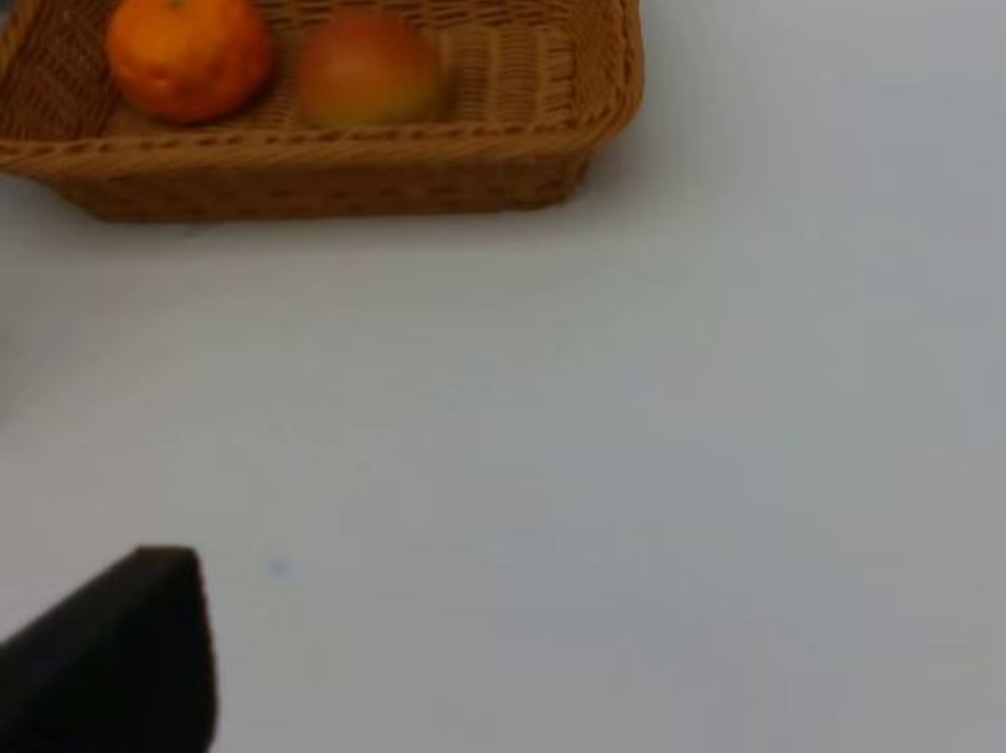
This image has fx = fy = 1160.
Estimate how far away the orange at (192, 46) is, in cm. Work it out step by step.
Physical span: about 7.1 cm
Edges: (112, 74), (264, 23)
Span in the image = sqrt((264 - 112)^2 + (74 - 23)^2) = 160 px
Distance = focal length * physical span / span in the image = 1160 * 7.1 / 160 = 51.5 cm
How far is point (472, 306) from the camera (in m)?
0.487
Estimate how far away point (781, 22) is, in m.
0.616
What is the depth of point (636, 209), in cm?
52.3
